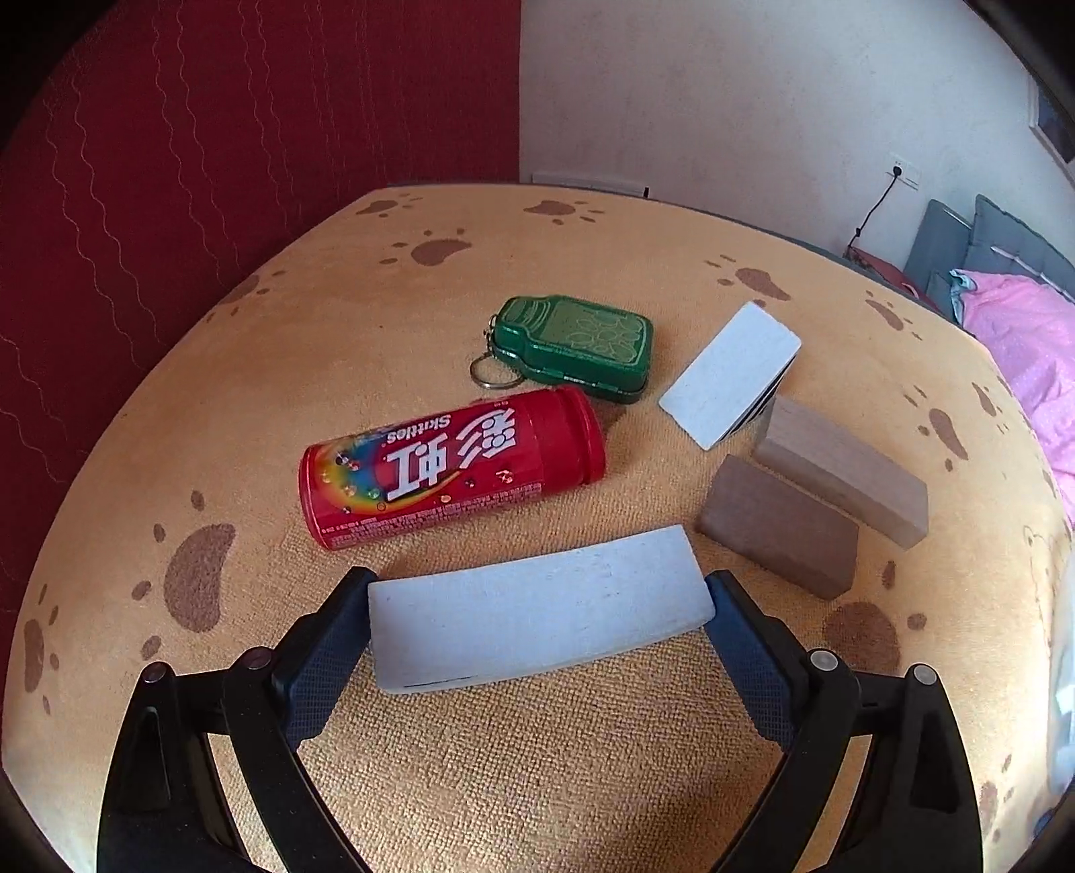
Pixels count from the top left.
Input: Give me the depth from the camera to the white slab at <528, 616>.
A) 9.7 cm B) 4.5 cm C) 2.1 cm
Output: A
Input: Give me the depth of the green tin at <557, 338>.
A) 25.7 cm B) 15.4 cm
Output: B
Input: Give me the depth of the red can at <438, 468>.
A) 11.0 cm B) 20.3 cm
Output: A
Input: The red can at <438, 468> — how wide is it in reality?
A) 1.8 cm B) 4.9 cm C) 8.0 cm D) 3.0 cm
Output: D
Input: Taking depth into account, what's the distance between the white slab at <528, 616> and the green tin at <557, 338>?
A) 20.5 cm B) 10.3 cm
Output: B
